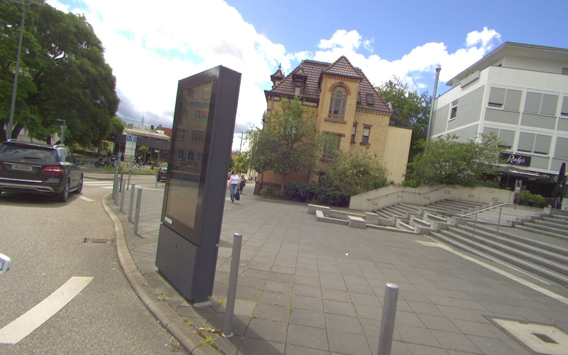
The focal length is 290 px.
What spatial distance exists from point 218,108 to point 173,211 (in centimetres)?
789

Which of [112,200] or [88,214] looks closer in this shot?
[88,214]

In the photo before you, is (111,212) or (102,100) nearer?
(111,212)

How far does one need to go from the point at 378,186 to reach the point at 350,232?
1187 cm

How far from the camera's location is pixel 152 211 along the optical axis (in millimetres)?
9673

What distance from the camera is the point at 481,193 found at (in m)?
20.3

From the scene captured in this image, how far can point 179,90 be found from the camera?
395cm

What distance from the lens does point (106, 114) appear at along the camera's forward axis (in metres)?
38.4

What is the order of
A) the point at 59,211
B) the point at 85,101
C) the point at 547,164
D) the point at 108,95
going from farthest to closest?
1. the point at 108,95
2. the point at 85,101
3. the point at 547,164
4. the point at 59,211

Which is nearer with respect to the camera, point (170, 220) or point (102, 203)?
point (170, 220)

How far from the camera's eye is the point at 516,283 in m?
5.87

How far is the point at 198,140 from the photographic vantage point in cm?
4860

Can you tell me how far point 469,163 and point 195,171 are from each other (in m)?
26.2

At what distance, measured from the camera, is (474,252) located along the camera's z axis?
8.80 meters

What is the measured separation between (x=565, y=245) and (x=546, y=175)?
22.5 meters

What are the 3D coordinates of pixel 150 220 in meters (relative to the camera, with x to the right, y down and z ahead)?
(-3.70, 0.91, 7.99)

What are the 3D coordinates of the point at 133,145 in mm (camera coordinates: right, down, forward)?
(-17193, -4365, 33049)

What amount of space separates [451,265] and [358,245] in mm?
2207

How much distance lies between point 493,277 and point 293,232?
4.90 m

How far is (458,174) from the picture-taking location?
2247cm

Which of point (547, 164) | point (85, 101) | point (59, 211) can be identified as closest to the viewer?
point (59, 211)

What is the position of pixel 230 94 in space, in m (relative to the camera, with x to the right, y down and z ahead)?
(-0.61, -0.97, 3.25)

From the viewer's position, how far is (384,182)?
21186 mm
